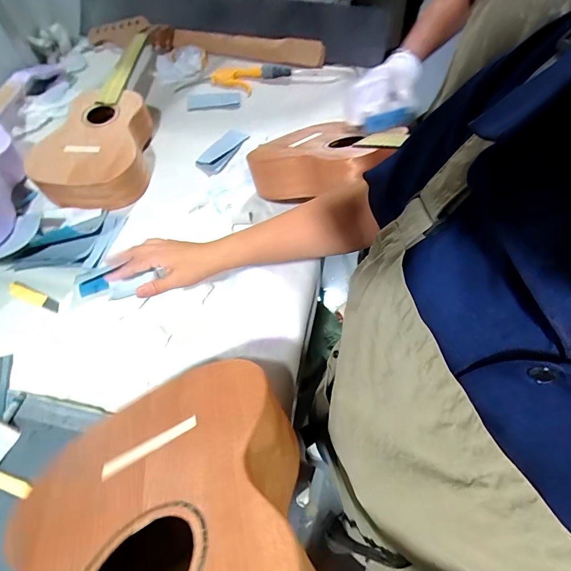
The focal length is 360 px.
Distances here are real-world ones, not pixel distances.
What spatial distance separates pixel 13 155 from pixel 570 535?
904 millimetres

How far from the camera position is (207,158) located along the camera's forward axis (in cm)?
73.3

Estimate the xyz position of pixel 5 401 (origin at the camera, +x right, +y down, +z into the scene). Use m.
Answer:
(-0.386, 0.160, 0.490)

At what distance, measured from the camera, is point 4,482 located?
1.453 feet

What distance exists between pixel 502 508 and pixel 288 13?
3.369ft

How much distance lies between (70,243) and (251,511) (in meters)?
0.580

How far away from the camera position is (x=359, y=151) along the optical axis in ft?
1.613

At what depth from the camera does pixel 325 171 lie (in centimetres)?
52.9

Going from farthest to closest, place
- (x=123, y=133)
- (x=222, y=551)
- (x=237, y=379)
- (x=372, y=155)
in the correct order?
(x=123, y=133) → (x=372, y=155) → (x=237, y=379) → (x=222, y=551)

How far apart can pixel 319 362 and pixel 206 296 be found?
65.6cm

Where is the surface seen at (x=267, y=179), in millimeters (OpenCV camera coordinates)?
(-29, -173, 579)

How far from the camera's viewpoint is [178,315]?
1.853 ft

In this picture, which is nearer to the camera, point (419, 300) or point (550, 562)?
point (550, 562)

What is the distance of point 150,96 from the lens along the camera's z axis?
0.826m

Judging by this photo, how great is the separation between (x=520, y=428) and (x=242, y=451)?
0.174 meters

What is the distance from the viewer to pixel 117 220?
2.215 ft

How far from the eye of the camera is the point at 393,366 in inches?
8.65

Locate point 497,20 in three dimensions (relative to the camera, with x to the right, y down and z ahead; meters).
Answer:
(0.277, -0.347, 0.465)

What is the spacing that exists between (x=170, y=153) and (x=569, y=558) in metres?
0.806

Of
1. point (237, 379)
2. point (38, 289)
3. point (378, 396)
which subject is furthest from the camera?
point (38, 289)

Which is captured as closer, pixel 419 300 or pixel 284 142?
pixel 419 300

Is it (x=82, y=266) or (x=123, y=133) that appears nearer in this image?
(x=82, y=266)

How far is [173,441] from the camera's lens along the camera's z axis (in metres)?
0.300
